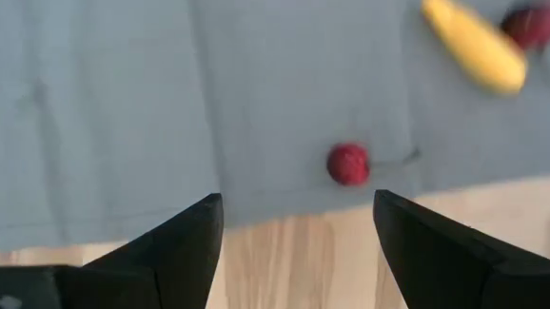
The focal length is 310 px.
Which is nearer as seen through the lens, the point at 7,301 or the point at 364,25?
the point at 7,301

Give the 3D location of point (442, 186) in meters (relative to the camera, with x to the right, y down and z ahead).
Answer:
(0.092, 0.018, 0.170)

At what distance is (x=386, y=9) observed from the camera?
0.171 meters

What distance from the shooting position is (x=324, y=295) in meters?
0.180

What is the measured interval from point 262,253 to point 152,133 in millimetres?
98

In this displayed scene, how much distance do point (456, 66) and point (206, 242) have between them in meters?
0.161

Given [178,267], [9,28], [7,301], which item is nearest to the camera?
[7,301]

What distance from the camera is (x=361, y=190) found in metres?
0.175

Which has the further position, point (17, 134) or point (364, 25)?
point (17, 134)

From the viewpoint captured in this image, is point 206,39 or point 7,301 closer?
point 7,301

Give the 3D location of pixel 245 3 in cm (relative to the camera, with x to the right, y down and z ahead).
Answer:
(-1.7, -8.8, 17.8)

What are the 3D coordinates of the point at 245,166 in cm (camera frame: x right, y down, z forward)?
(-1.7, 0.7, 18.1)

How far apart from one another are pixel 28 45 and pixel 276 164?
0.584ft

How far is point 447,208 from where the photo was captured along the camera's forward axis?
0.171 m

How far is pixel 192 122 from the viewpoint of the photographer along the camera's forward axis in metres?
0.183

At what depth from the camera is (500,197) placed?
0.552 feet

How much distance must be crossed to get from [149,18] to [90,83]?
0.055 meters

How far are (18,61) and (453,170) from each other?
0.274 m

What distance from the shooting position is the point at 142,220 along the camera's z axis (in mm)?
188

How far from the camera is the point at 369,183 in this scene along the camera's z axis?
0.571ft

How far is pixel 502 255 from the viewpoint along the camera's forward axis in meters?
0.062

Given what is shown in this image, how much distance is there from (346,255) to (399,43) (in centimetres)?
12.3

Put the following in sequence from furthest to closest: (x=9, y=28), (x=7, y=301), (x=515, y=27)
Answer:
(x=9, y=28), (x=515, y=27), (x=7, y=301)
